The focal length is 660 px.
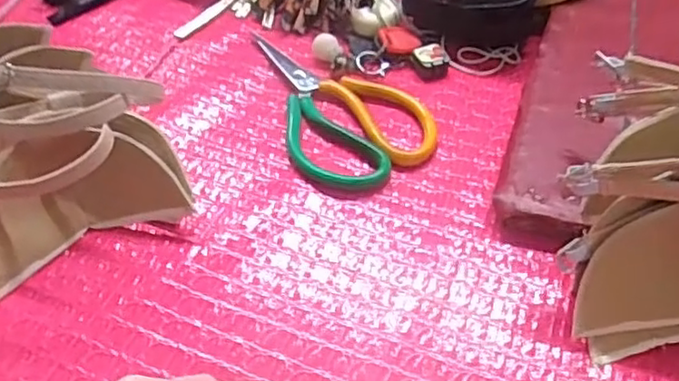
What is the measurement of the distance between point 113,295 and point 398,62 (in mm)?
283

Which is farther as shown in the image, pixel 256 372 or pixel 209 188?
pixel 209 188

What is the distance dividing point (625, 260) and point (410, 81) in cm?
22.8

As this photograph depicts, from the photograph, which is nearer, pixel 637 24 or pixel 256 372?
pixel 256 372

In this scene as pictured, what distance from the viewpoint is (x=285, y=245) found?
1.338 ft

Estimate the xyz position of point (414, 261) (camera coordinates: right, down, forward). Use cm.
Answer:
(4.5, 4.3, 39.7)

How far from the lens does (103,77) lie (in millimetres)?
390

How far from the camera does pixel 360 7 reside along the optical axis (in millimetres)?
542

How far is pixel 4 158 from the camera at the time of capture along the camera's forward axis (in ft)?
1.28

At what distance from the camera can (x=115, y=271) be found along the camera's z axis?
39.6 cm

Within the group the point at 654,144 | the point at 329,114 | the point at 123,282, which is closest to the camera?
the point at 654,144

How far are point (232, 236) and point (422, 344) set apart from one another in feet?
0.44

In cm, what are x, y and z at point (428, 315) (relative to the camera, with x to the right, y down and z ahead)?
(5.1, 7.1, 37.2)

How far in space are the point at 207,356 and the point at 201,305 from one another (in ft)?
0.11

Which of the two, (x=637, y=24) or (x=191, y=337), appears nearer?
(x=191, y=337)

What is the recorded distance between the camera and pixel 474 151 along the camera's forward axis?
0.46 m

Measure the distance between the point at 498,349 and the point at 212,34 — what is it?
0.36m

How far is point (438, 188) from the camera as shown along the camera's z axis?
1.437 feet

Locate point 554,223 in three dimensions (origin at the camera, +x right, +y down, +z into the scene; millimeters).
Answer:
(130, 20, 398)

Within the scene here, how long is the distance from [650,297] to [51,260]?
1.137 ft

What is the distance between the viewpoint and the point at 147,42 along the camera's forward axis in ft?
1.82

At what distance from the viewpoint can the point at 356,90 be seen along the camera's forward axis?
49.5 cm

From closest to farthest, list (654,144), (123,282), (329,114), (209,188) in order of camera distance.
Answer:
(654,144)
(123,282)
(209,188)
(329,114)
